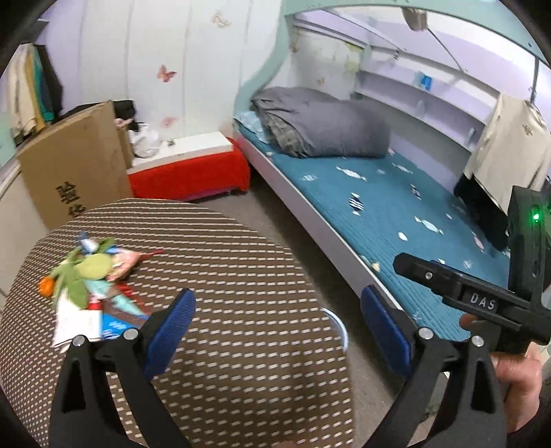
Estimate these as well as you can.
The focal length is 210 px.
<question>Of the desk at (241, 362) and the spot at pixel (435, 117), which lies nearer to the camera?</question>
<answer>The nearer one is the desk at (241, 362).</answer>
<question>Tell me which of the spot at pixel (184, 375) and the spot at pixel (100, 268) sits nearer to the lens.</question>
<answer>Pretty sure it's the spot at pixel (184, 375).</answer>
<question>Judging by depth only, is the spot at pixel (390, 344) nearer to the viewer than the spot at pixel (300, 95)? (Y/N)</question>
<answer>Y</answer>
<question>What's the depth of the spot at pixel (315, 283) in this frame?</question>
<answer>1062 mm, roughly.</answer>
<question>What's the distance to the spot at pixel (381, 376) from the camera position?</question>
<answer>Roughly 715 mm.</answer>
